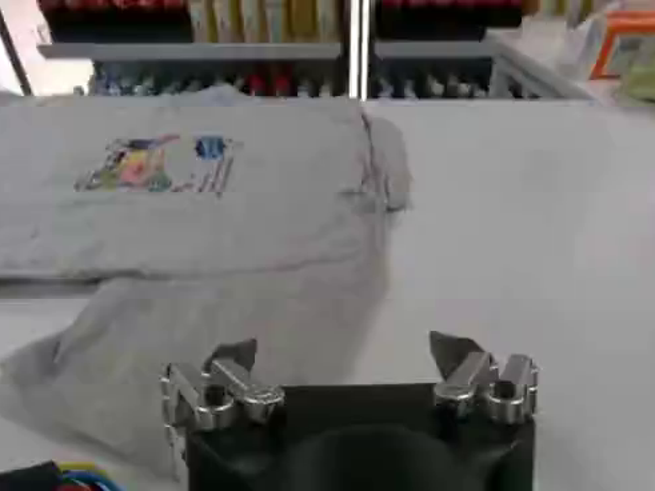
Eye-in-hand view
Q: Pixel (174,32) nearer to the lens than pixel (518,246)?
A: No
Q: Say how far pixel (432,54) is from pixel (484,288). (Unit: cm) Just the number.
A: 114.4
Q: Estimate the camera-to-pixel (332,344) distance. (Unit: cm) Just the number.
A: 26.5
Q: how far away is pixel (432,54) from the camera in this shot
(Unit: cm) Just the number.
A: 127.3
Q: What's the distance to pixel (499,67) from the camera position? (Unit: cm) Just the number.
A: 111.4
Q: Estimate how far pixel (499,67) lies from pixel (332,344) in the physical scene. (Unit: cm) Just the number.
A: 108.0
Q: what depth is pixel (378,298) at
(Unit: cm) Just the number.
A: 29.9
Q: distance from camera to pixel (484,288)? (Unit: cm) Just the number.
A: 30.6
